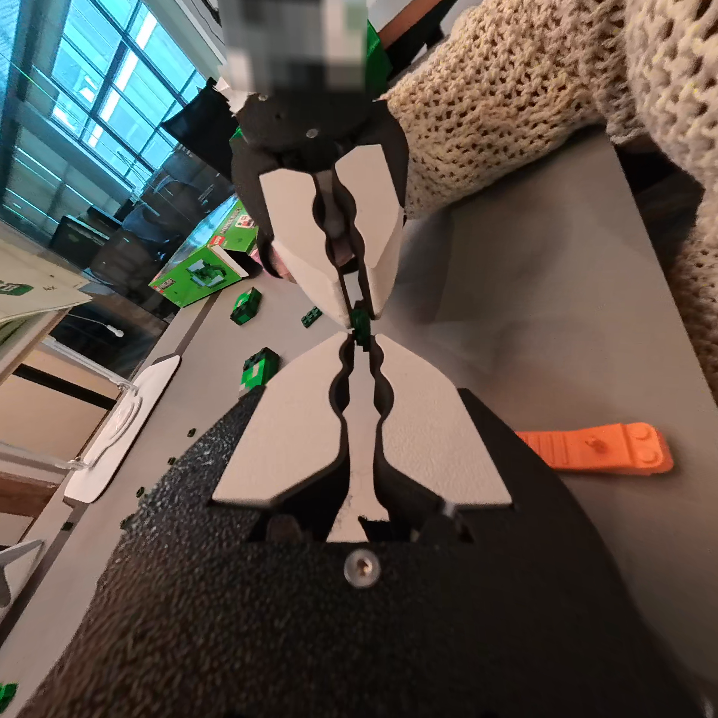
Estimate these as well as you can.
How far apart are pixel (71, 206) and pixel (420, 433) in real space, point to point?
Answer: ~663.1 cm.
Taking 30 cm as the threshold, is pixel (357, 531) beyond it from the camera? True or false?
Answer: False.
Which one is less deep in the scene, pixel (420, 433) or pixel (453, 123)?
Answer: Pixel (420, 433).
